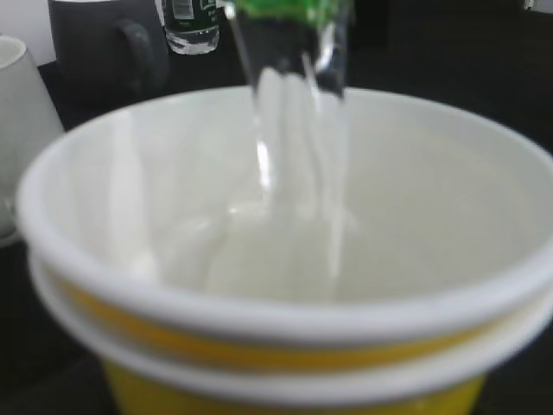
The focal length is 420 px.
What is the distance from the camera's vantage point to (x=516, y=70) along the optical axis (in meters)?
0.39

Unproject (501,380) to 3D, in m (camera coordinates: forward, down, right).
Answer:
(0.153, 0.067, 0.080)

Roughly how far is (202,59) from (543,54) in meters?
0.34

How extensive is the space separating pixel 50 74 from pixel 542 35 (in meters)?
0.51

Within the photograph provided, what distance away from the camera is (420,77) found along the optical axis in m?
0.38

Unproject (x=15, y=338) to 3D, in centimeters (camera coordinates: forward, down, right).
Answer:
(16.5, 5.6, -10.1)

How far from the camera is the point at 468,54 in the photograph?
0.42m

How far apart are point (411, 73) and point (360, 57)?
5.6cm

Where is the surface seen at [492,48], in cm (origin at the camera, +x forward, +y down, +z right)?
(43.8, -14.7, 22.0)

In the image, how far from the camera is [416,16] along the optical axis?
1.746 feet

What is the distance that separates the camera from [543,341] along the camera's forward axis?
166mm

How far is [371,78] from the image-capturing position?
1.244ft

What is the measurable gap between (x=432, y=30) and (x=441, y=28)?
14 millimetres

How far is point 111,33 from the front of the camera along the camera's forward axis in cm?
30.0

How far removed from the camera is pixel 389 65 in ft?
1.32

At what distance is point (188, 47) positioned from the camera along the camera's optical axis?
423 mm
